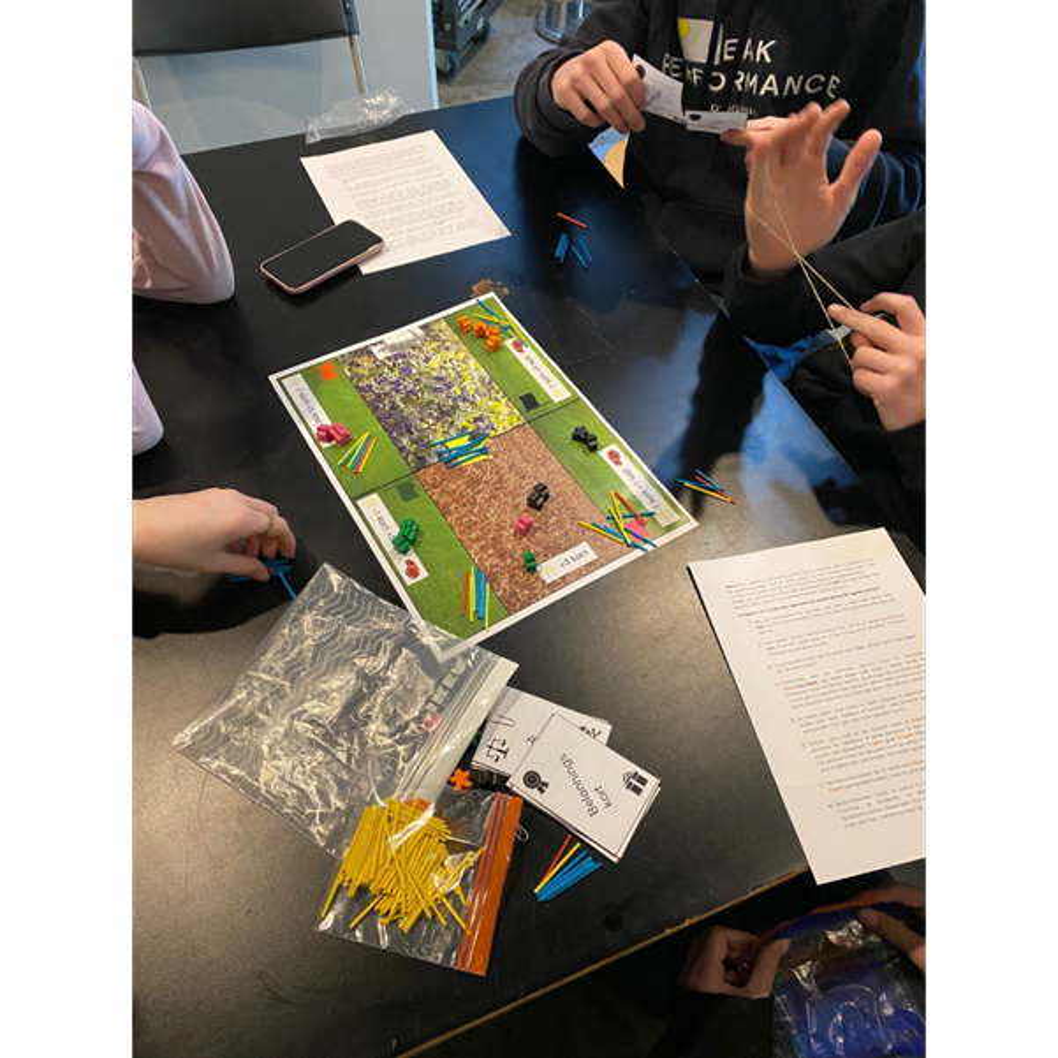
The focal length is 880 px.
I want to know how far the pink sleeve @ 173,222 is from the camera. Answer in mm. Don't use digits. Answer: eight hundred ten millimetres
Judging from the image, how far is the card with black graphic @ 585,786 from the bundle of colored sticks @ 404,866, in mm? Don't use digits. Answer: one hundred forty millimetres
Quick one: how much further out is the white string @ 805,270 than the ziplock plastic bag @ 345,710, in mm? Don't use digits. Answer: two hundred sixty-two millimetres
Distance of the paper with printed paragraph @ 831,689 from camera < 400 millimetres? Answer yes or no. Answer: no
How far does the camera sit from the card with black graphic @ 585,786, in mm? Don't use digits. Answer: six hundred forty-five millimetres
